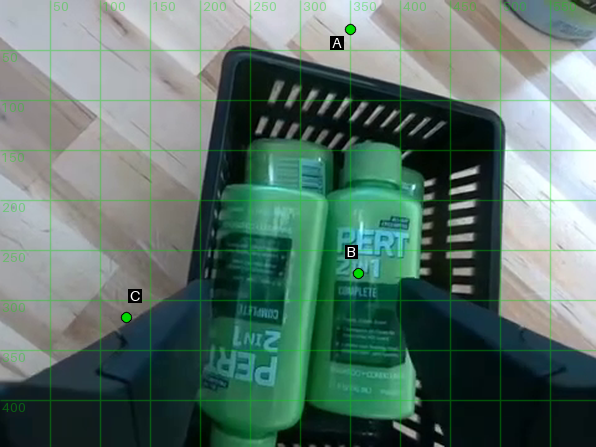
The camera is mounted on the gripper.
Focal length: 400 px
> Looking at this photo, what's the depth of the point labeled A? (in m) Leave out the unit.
0.214
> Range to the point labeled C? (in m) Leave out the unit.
0.164
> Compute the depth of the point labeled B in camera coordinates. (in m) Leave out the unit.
0.144
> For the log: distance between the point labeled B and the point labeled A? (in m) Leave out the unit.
0.140
